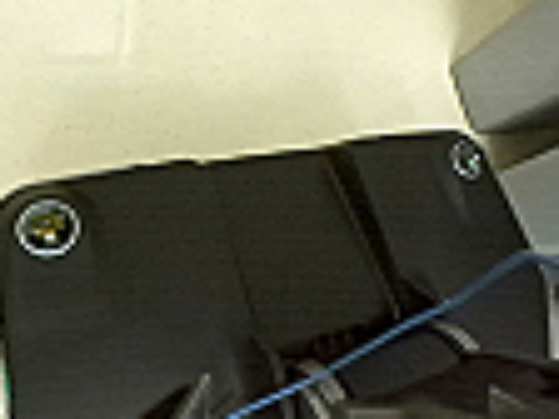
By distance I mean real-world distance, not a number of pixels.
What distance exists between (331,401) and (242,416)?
9.2cm

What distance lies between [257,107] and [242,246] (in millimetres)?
438

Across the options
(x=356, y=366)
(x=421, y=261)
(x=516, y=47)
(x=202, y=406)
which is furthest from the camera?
(x=516, y=47)

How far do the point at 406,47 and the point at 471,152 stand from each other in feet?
1.677

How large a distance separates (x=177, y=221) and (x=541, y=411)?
1.148 ft

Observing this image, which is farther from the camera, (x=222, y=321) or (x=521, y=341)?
(x=521, y=341)

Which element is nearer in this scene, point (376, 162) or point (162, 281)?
point (162, 281)

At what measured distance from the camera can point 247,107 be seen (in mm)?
875

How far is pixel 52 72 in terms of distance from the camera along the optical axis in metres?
0.752

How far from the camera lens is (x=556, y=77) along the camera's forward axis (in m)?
0.922

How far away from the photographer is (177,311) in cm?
44.5

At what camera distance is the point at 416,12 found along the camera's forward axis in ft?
3.610

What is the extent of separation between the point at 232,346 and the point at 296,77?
64.3 cm

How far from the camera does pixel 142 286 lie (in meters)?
0.444

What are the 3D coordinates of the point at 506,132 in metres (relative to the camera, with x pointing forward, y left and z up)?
(1.084, -0.537, 0.184)

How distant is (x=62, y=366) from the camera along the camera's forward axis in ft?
1.332

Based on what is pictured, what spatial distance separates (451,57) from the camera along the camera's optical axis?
110.9 cm

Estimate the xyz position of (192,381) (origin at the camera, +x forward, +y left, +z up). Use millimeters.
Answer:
(425, 82, -162)

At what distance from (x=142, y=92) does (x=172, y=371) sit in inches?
21.39

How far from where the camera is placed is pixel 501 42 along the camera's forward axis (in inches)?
39.05

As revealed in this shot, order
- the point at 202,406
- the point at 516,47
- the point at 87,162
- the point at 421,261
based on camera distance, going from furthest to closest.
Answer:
the point at 516,47 → the point at 87,162 → the point at 421,261 → the point at 202,406

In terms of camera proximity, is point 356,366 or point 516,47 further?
point 516,47

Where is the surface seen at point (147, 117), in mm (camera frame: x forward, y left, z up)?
(795, 234, 164)
